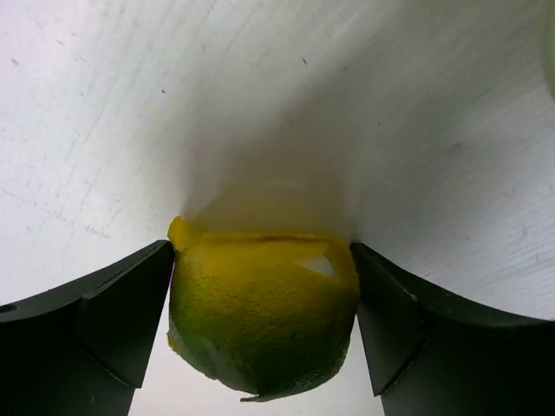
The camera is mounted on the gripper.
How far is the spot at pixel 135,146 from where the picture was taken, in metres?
0.127 m.

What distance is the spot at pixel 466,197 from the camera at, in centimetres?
11.7 cm.

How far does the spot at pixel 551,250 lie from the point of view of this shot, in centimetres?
12.7 cm.

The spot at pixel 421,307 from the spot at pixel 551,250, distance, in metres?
0.087 m.

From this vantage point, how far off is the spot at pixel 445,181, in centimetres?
11.4 cm.

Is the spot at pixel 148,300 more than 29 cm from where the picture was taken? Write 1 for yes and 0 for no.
0

